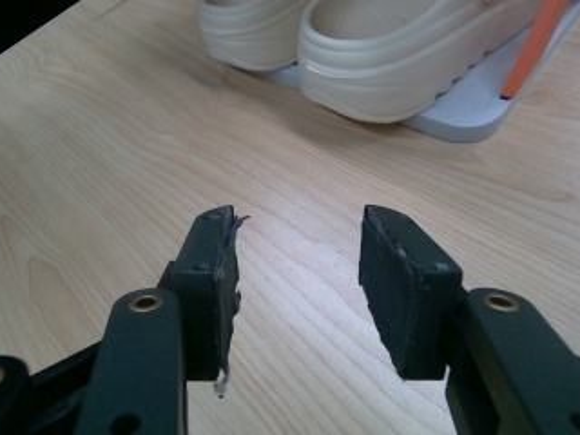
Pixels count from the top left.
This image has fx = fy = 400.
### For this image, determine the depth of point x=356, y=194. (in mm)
231 millimetres.

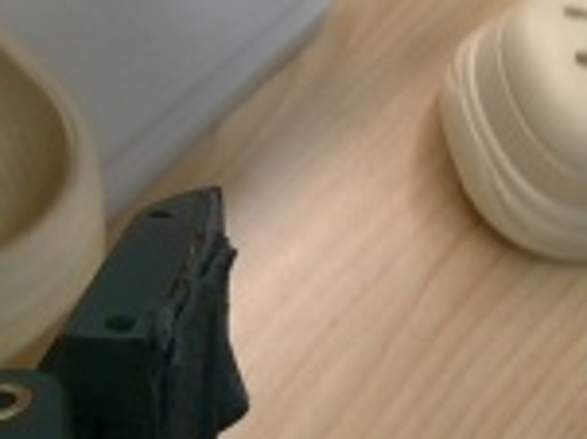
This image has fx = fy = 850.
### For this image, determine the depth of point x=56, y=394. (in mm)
73 millimetres.

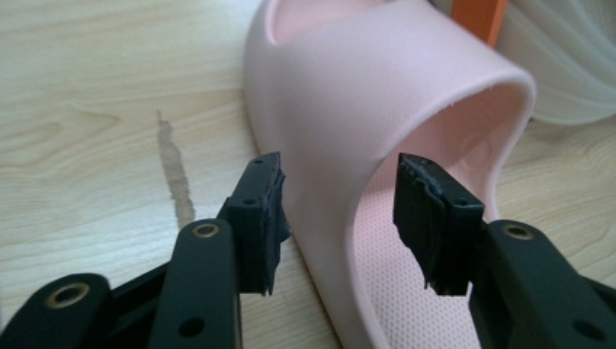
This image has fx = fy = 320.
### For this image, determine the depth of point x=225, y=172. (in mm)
158 millimetres.

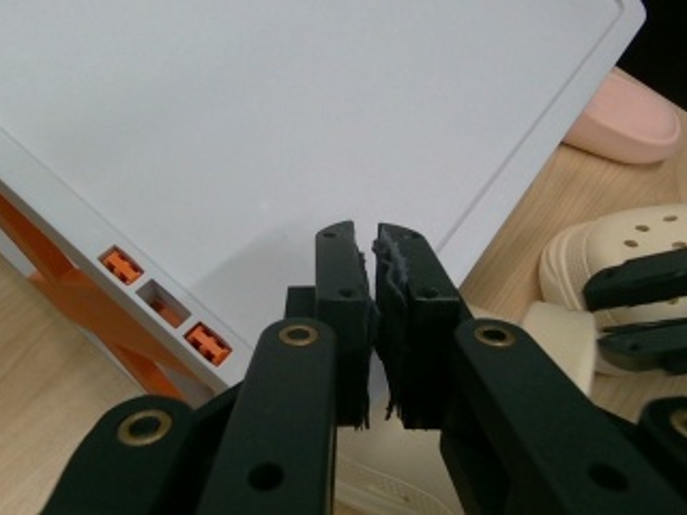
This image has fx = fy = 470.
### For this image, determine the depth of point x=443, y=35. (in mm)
168 millimetres.

